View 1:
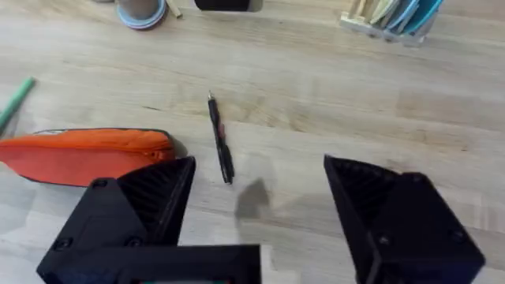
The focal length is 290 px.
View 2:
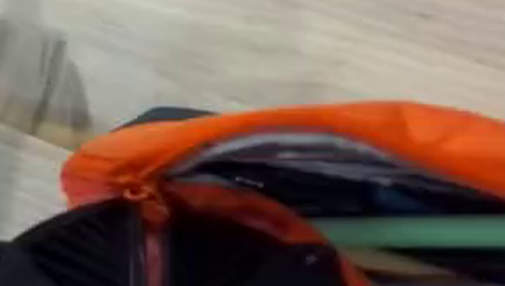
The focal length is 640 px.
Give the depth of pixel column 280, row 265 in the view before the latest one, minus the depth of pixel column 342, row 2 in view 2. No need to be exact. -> 105 millimeters.
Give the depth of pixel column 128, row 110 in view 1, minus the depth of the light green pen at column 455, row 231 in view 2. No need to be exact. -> 231 millimeters.
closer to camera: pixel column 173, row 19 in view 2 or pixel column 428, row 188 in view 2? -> Pixel column 428, row 188 in view 2.
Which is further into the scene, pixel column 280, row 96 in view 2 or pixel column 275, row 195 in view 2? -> Pixel column 280, row 96 in view 2.
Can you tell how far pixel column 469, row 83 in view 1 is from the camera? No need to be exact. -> 422 millimeters.
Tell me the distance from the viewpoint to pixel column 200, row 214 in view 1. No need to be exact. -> 403 millimeters.
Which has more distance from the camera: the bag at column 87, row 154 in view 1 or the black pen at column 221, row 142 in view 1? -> The black pen.
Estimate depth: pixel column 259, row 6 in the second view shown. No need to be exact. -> 279 millimeters.
